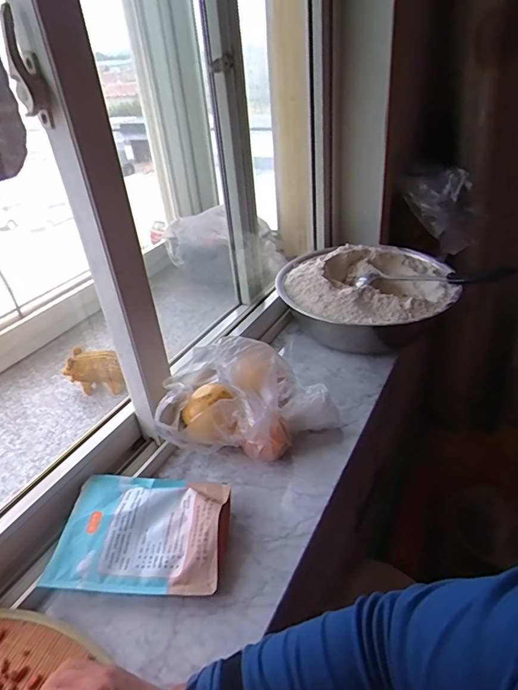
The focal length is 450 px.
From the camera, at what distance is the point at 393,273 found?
102.1cm

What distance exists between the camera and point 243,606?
1.672ft

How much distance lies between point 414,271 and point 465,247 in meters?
0.23

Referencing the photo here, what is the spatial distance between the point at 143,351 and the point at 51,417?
0.33 meters

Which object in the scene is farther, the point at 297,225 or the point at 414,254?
the point at 297,225

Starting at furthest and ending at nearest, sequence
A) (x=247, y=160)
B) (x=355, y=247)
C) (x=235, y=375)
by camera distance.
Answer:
(x=355, y=247) > (x=247, y=160) > (x=235, y=375)

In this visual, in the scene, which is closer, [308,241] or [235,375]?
[235,375]

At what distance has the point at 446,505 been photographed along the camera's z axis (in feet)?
4.37

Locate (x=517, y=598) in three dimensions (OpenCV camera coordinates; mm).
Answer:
(162, 159, 283)

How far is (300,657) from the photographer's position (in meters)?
0.39

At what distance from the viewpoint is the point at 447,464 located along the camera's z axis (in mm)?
1471

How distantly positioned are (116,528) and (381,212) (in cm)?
97.4

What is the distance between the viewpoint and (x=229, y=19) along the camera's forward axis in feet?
2.35

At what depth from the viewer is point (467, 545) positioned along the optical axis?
1291 millimetres

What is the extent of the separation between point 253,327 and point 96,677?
730 millimetres

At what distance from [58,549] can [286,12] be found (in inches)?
44.70

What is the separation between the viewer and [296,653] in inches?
15.39

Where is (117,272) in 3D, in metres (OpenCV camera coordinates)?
(-0.175, -0.090, 0.557)

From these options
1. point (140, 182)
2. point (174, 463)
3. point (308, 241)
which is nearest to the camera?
point (174, 463)

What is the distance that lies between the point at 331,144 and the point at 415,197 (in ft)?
0.85

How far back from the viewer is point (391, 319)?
0.83 m

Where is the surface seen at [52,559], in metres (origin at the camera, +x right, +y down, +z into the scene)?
(-0.248, 0.258, 0.542)

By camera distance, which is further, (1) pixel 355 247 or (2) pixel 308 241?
(2) pixel 308 241
